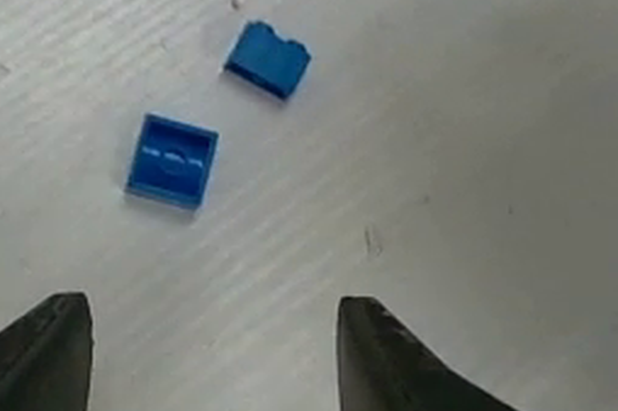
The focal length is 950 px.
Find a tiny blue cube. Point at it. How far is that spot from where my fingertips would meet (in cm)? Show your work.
Where the fingertips would meet: at (226, 316), depth: about 14.9 cm
Tiny blue cube: at (173, 156), depth: about 19.8 cm
Ahead = object depth - fingertip depth = 19.8 - 14.9 = 4.9 cm
Right of the fingertips: about -1.3 cm
Down from the fingertips: about -2.8 cm
Distance = sqrt(ahead^2 + right^2 + down^2) = sqrt(4.9^2 + (-1.3)^2 + (-2.8)^2) = 5.8 cm
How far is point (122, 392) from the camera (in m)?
0.196
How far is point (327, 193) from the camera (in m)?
0.209
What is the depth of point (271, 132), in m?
0.208
